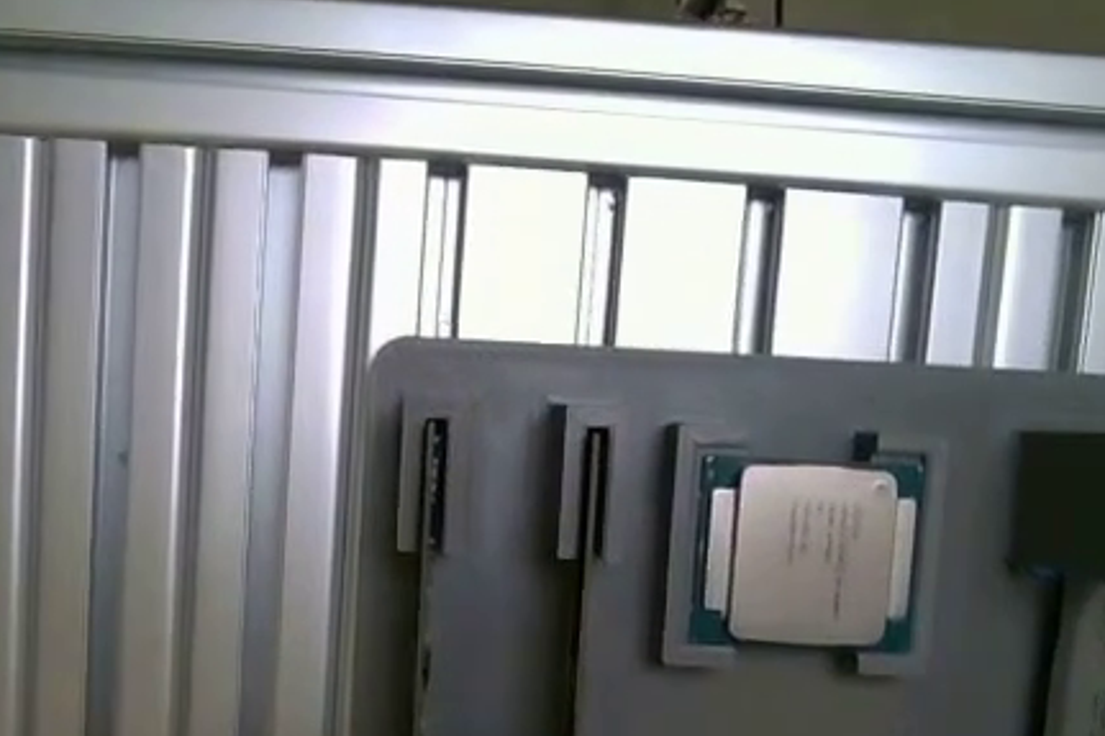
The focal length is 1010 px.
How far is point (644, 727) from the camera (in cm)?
25.2
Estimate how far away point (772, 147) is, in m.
0.249
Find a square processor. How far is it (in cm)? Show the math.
Location: (808, 544)
Endpoints: (704, 546), (914, 555)
Size in the image = sqrt((914 - 704)^2 + (555 - 546)^2) = 210 px
Actual size: about 5.0 cm
Distance from the camera = focal length * actual size / size in the image = 1010 * 5.0 / 210 = 24.0 cm
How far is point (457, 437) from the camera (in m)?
0.224
